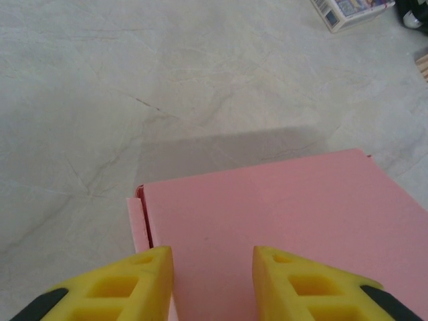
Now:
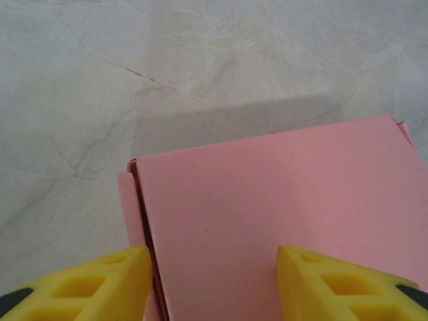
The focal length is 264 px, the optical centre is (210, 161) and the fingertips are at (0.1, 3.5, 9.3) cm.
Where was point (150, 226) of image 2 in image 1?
[153, 240]
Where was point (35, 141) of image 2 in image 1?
[54, 161]
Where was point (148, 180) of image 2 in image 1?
[153, 201]
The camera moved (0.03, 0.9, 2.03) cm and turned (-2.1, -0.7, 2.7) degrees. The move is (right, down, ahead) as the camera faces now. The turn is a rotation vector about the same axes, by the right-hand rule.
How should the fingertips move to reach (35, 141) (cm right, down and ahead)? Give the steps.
In image 1: (54, 161)
Lens distortion: small
With the camera's turn undone = (54, 161) rotated by (2.1, 0.7, -2.7) degrees = (58, 159)
Parallax in x = 58 - 35 = 23 px
Pixels from centre = 58 - 210 = -152 px
Depth = (focal length * move right - pixels from centre * move ahead) / parallax = (264 * 0.03 - (-152) * 2.03) / 23 = (7.92 - (-308.56)) / 23 = 316.48 / 23 = 13.8 cm
Right of the camera: about -9.3 cm
Down from the camera: about -1.1 cm
From the fingertips = (right, down, depth) - fingertips = (-9.3, -1.1, 13.8) - (0.1, 3.5, 9.3) = (-9.4, -4.6, 4.5) cm
If I closed now, would that point be between the fingertips? no
